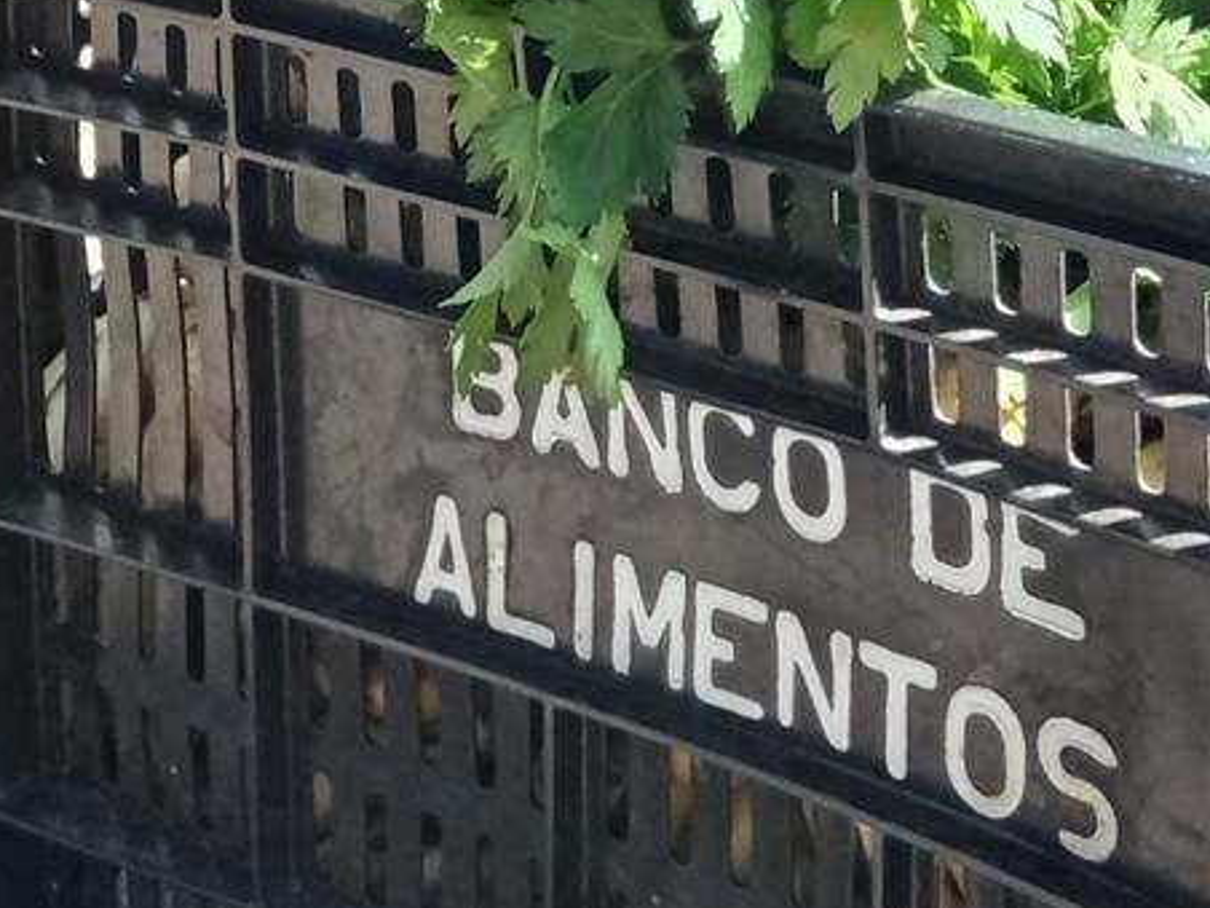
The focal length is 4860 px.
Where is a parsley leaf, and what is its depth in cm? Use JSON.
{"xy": [734, 30], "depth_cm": 108.7}
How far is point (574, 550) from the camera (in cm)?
119.7
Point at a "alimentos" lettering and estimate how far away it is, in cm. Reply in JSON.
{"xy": [769, 630], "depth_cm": 116.4}
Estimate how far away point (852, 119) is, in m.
1.088
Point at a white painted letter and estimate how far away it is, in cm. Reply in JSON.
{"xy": [1080, 786], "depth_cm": 111.9}
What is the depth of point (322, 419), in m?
1.240
